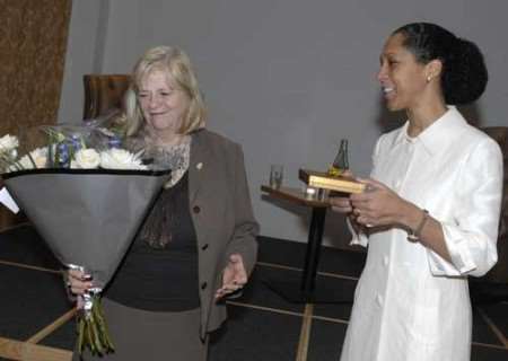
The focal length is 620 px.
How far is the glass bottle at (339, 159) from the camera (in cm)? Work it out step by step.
Opposite edges: (347, 139), (332, 174)
Real size ≈ 33.0 cm
Apparent size = √((347 - 332)² + (174 - 139)²) = 38 px
Distance = focal length × real size / apparent size = 620 × 33.0 / 38 = 538.4 cm
